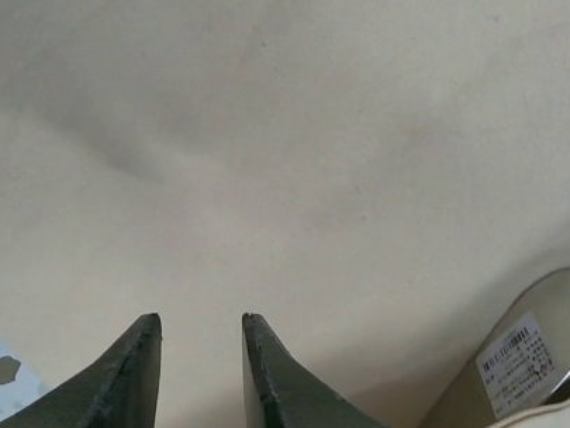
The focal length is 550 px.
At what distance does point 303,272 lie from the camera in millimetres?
219

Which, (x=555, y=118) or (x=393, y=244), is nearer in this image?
(x=555, y=118)

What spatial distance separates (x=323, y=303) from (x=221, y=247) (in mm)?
52

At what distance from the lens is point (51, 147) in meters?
0.17

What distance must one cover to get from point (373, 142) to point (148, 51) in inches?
3.16

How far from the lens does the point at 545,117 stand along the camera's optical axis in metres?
0.20

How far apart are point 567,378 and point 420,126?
10.5cm

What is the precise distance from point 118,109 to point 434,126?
0.10 m

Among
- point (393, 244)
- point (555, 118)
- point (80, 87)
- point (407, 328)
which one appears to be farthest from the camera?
point (407, 328)

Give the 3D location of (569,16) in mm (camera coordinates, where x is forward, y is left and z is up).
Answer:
(176, -86, 60)

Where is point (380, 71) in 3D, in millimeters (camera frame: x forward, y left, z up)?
(178, -30, 45)

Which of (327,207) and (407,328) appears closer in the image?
(327,207)

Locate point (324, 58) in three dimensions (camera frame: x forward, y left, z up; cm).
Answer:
(17.3, -1.2, 4.8)

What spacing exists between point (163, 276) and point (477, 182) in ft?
0.40

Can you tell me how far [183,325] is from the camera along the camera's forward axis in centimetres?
22.7

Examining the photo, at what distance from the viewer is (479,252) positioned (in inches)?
8.85

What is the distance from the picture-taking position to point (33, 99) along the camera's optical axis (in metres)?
0.17

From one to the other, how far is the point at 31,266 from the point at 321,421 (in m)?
0.16

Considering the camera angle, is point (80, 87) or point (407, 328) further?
point (407, 328)

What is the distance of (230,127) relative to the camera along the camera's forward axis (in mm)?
181

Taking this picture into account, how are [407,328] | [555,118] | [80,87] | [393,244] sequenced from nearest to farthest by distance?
[80,87] → [555,118] → [393,244] → [407,328]

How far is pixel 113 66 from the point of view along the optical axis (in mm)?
164

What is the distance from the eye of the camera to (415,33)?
17.3cm
